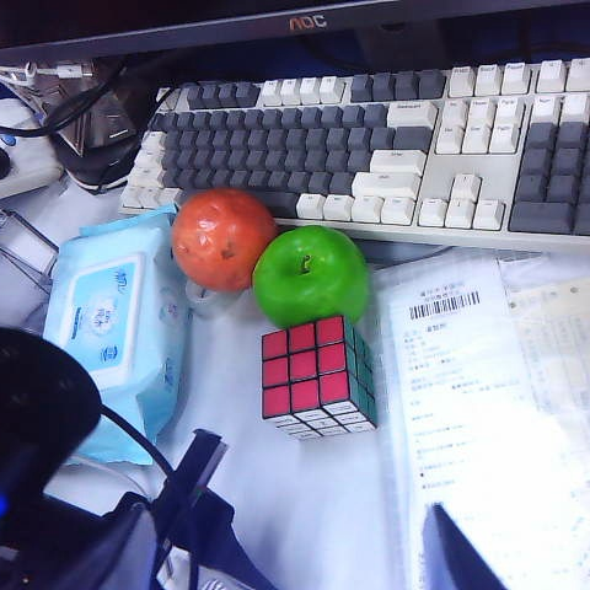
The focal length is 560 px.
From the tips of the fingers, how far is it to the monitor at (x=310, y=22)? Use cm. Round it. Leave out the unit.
28
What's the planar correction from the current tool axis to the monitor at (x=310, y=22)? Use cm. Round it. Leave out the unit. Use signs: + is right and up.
(-1, 5)
